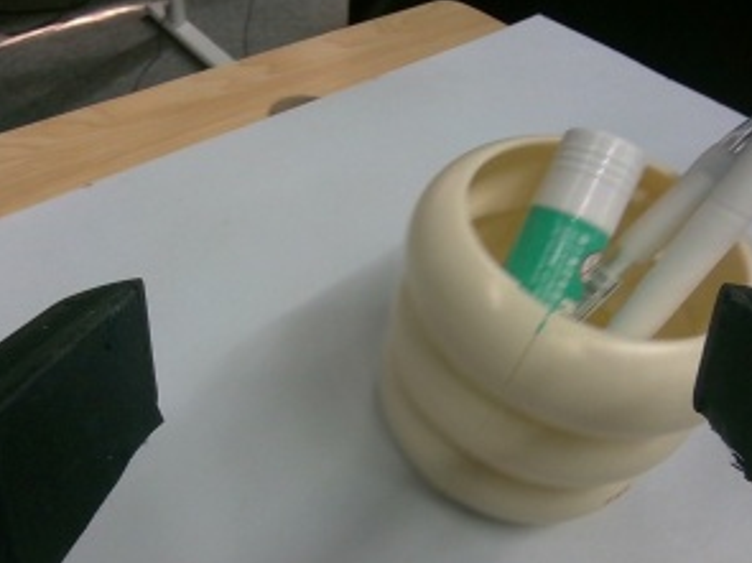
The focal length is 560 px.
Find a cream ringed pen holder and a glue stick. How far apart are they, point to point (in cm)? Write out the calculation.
Cream ringed pen holder: pixel (539, 411), depth ≈ 13.3 cm
Glue stick: pixel (595, 171), depth ≈ 15.5 cm
Offset in the image plane ≈ 6.6 cm
Depth offset = 15.5 - 13.3 = 2.2 cm
Straight-line distance = sqrt(offset in the image plane^2 + depth offset^2) = sqrt(6.6^2 + 2.2^2) = 7.0 cm
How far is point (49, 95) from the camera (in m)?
1.361
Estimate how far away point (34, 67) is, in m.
1.432
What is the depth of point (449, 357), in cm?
14.6
